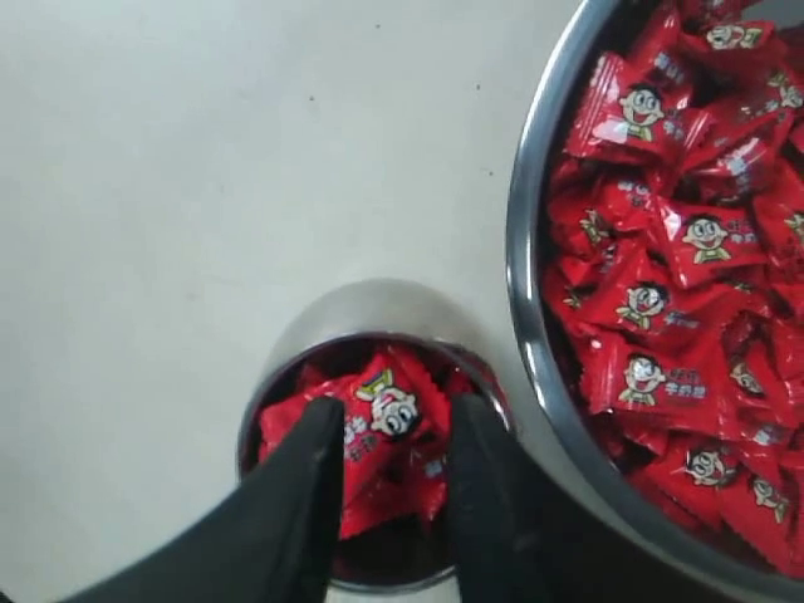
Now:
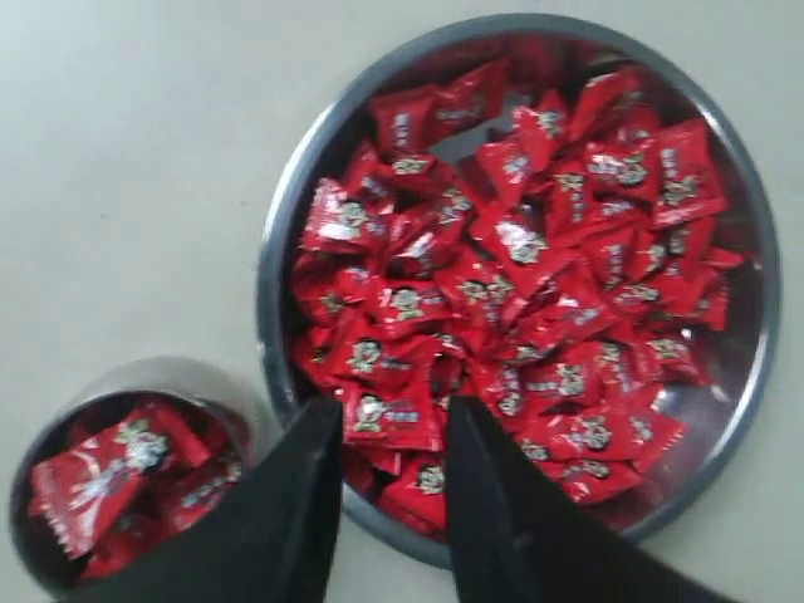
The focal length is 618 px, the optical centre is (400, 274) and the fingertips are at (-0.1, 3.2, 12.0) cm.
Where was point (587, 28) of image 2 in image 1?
out of view
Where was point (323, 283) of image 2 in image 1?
[584, 200]
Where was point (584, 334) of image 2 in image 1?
out of view
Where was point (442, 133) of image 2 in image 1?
out of view
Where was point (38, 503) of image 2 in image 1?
[268, 450]
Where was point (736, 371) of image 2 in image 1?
out of view
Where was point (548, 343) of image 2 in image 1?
out of view
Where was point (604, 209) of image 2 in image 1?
out of view
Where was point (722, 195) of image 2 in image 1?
out of view
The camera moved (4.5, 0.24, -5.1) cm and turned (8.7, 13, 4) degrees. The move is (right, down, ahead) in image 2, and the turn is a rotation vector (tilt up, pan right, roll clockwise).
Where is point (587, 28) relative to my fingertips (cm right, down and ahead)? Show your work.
Match in image 1: out of view, so can't triangulate
Depth by eye ≈ 27.0 cm
Right of the camera = (x - centre x) · depth / focal length = (587 - 400) · 27.0 / 618 = 8.2 cm
Down from the camera = (y - centre y) · depth / focal length = (28 - 274) · 27.0 / 618 = -10.7 cm
Offset = (right, down, depth) - fingertips = (8.2, -10.7, 27.0) - (-0.1, 3.2, 12.0) = (8.3, -13.9, 15.0) cm
Between the fingers? no
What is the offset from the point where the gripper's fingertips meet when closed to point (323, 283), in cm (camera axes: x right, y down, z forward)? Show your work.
Match in image 1: (584, 200)
Lens distortion: small
Corrected for the turn = (584, 200) rotated by (-8.7, -13, -4) degrees = (436, 288)
Shift in x = 436 - 323 = 113 px
Pixels from centre = 436 - 400 = 36 px
Depth = (focal length · move right - pixels from centre · move ahead) / shift = (618 · 4.5 - 36 · (-5.1)) / 113 = (2781 - (-183.6)) / 113 = 2964.6 / 113 = 26.2 cm
Right of the camera = (x - centre x) · depth / focal length = (323 - 400) · 26.2 / 618 = -3.3 cm
Down from the camera = (y - centre y) · depth / focal length = (283 - 274) · 26.2 / 618 = 0.4 cm
Offset = (right, down, depth) - fingertips = (-3.3, 0.4, 26.2) - (-0.1, 3.2, 12.0) = (-3.2, -2.8, 14.2) cm
Between the fingers? no
